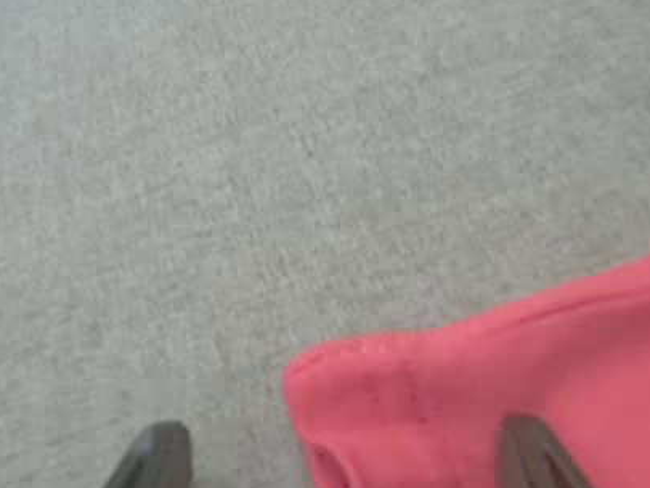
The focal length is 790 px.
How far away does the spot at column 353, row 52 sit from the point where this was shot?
164 millimeters

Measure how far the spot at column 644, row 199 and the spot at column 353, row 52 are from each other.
68 millimeters

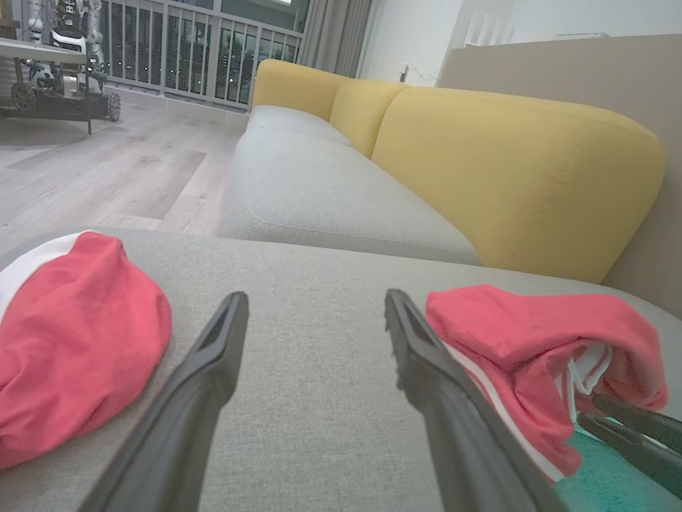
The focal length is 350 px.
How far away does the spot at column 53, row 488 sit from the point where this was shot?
159 millimeters

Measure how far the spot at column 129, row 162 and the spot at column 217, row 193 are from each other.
583 millimeters

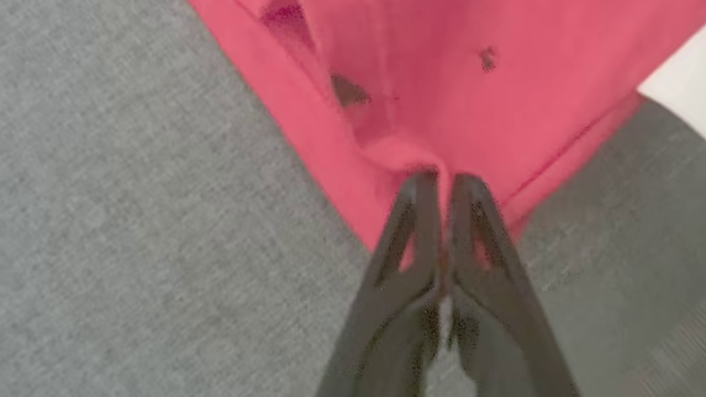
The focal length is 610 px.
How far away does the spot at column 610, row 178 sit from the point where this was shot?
152 millimeters

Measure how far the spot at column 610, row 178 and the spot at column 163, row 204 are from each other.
112 millimeters

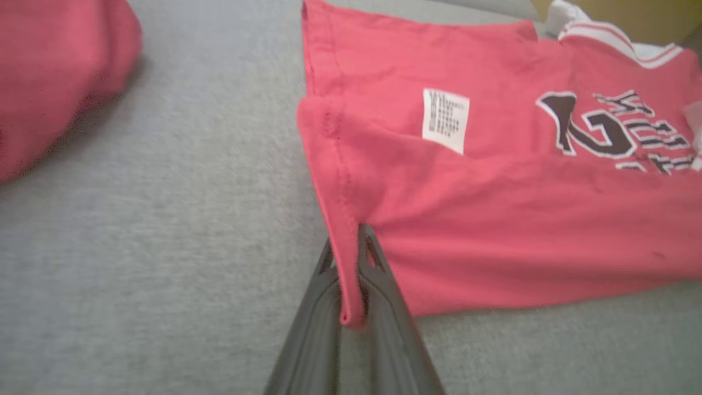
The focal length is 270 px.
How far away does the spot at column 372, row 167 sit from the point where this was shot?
113 millimeters

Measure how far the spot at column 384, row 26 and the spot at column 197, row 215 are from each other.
198 millimeters

